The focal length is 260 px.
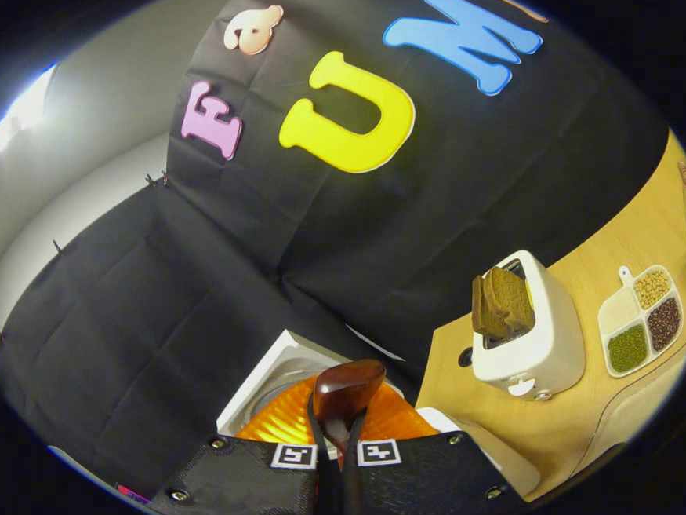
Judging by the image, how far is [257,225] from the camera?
0.81 meters

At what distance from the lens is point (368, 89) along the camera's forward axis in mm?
467

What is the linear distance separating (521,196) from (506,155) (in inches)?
4.38

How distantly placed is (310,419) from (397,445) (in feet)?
0.13

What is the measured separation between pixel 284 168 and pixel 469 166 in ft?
1.57

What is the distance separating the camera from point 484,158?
18.02 inches

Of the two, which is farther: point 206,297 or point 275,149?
point 206,297

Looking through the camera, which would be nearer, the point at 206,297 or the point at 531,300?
the point at 531,300

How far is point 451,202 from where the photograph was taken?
1.811ft

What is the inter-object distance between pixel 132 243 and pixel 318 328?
93.6 cm

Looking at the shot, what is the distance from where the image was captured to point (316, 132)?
0.57 m

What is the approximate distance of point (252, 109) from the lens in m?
0.59

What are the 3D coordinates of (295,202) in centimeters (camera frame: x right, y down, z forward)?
(-13.4, -17.9, 70.7)

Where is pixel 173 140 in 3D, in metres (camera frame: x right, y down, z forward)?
(-0.655, -0.532, 0.725)

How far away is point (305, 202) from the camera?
694mm

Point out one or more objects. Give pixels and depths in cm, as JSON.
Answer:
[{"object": "spoon handle", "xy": [343, 403], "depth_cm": 8.5}]

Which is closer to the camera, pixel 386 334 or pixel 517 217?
pixel 517 217

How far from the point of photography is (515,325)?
10.29 inches
